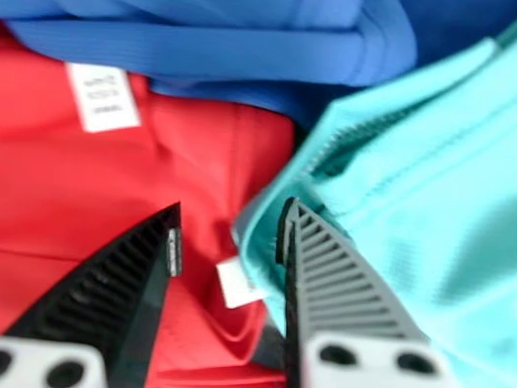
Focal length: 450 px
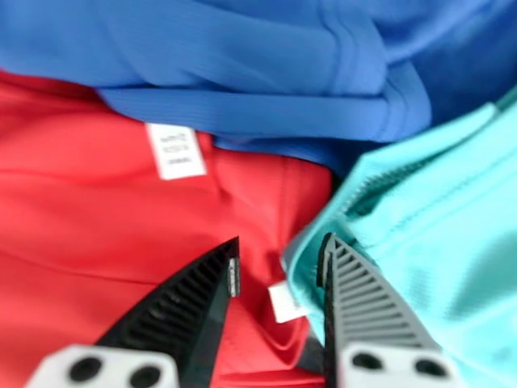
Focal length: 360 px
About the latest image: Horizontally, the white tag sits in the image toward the left.
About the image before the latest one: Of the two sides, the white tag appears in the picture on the left.
